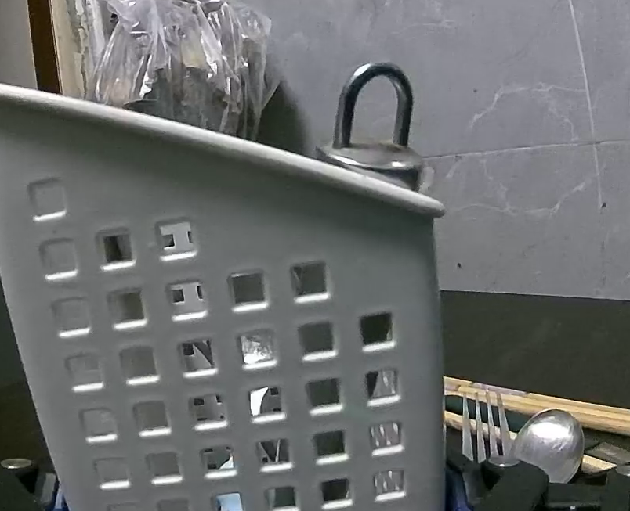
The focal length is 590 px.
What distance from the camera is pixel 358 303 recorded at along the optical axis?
0.090m

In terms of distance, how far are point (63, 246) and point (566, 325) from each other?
0.440 metres

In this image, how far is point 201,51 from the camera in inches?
22.33

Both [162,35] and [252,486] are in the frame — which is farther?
[162,35]

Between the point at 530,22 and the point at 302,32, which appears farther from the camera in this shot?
the point at 302,32

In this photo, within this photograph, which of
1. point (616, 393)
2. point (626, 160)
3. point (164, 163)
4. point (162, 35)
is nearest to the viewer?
point (164, 163)

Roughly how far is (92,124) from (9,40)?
1.515 m

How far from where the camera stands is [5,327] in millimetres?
1022

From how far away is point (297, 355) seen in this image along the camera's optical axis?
0.298ft

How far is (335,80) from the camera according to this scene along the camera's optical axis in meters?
0.649

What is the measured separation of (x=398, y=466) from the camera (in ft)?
0.314

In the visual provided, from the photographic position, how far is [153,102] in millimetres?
527

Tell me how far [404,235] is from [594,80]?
46.8 cm

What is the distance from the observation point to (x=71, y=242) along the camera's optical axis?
86mm

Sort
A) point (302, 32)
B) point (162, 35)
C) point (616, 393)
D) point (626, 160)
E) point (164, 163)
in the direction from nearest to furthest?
point (164, 163), point (616, 393), point (626, 160), point (162, 35), point (302, 32)

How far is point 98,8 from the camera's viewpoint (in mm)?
748

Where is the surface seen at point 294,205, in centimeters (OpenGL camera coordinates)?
(-0.3, 0.7, -8.7)

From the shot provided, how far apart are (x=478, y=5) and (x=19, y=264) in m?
0.536

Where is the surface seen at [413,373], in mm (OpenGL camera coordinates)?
(16, -19, -94)

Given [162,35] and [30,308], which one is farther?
[162,35]

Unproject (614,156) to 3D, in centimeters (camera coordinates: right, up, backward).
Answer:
(26.7, 9.0, -46.7)

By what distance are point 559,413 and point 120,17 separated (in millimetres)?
551

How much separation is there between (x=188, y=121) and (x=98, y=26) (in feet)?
1.131
